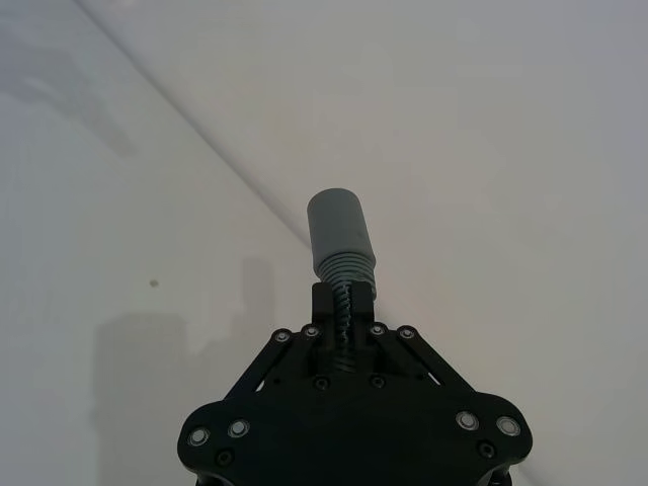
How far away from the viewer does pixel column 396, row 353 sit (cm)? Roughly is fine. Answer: 14 cm or so.
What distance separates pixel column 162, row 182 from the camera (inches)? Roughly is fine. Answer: It's about 13 in away.
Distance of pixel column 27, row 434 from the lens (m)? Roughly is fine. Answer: The camera is 0.19 m from pixel column 27, row 434.
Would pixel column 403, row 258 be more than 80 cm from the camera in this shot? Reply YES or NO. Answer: NO
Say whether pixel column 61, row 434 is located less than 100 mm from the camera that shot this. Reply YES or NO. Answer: NO
